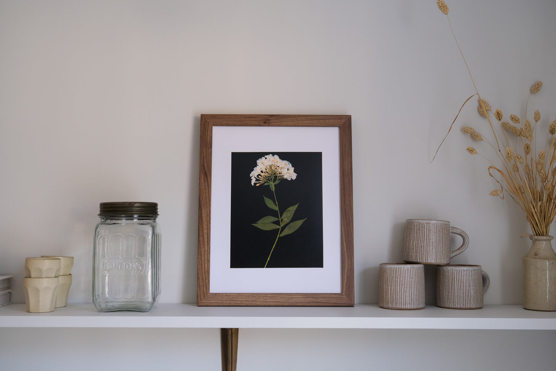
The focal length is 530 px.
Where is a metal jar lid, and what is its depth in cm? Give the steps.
Pixel: (128, 209)
Edges: (100, 209), (158, 209)
Span in pixels = 158 - 100 = 58 px
Real span ≈ 11.0 cm
Depth = focal length · real span / span in pixels = 530 · 11.0 / 58 = 100.5 cm
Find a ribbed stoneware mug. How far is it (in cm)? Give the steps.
Pixel: (431, 242)
Edges: (403, 240), (468, 243)
Span in pixels = √((468 - 403)² + (243 - 240)²) = 65 px
Real span ≈ 12.9 cm
Depth = focal length · real span / span in pixels = 530 · 12.9 / 65 = 105.2 cm
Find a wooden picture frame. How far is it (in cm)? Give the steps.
Pixel: (228, 196)
Edges: (275, 116), (275, 304)
Span in pixels = 304 - 116 = 188 px
Real span ≈ 38.8 cm
Depth = focal length · real span / span in pixels = 530 · 38.8 / 188 = 109.4 cm
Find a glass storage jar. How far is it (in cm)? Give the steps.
Pixel: (126, 257)
Edges: (124, 309), (129, 202)
Span in pixels = √((129 - 124)² + (309 - 202)²) = 107 px
Real span ≈ 21.0 cm
Depth = focal length · real span / span in pixels = 530 · 21.0 / 107 = 104.0 cm
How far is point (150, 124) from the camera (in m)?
1.14
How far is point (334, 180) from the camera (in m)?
1.11
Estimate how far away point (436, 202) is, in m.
1.14
